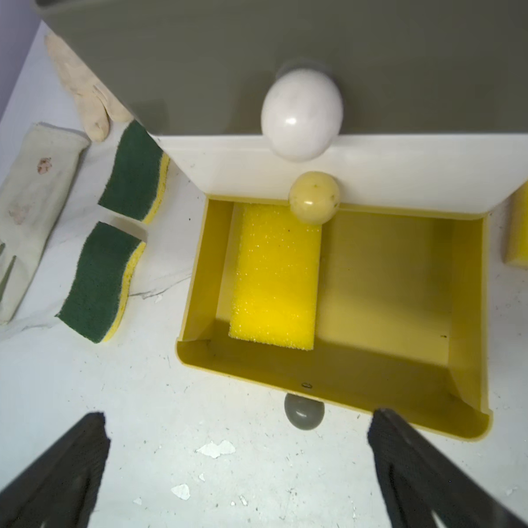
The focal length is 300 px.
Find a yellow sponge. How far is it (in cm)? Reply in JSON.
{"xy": [274, 301], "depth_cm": 24.8}
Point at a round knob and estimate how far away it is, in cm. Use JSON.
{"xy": [303, 103], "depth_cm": 9.7}
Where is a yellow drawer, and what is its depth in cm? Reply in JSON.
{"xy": [397, 354], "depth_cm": 23.0}
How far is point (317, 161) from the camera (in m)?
0.156
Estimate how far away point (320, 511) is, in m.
0.225
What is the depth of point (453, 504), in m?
0.060
